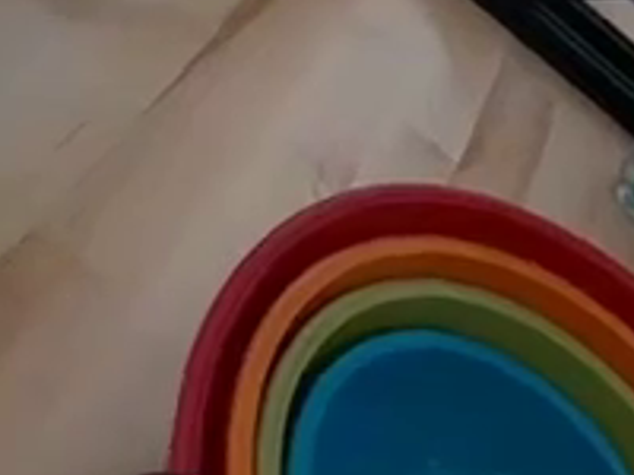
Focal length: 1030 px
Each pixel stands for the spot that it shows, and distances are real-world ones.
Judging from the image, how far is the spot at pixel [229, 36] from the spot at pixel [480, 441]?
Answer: Taking depth into account, the spot at pixel [229, 36] and the spot at pixel [480, 441] are 257 millimetres apart.
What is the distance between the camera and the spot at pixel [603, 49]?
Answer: From where the picture was taken, the spot at pixel [603, 49] is about 712 millimetres away.
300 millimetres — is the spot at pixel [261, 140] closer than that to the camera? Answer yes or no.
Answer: no
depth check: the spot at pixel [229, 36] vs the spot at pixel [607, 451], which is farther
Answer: As for the spot at pixel [229, 36] and the spot at pixel [607, 451], the farther away is the spot at pixel [229, 36].
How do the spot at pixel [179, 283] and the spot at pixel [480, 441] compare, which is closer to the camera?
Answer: Checking the spot at pixel [179, 283] against the spot at pixel [480, 441], the one with less depth is the spot at pixel [480, 441].
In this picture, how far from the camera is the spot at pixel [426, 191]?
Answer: The spot at pixel [426, 191] appears at a camera distance of 336 millimetres.
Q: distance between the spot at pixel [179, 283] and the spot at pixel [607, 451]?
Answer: As the crow flies, the spot at pixel [179, 283] to the spot at pixel [607, 451] is 176 millimetres.
